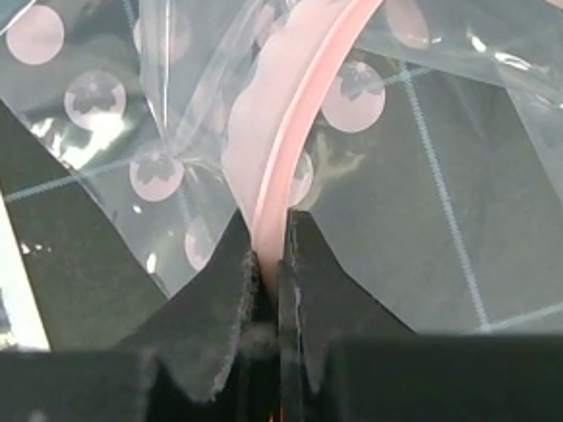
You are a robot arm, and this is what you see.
- distance camera point (324, 264)
Measure in meters.
- It's about 0.114 m away.
- please estimate depth for point (18, 302)
Measure in meters.
- Approximately 0.319 m.
- Depth reading at point (161, 241) (meters)?
- It's 0.316 m away.
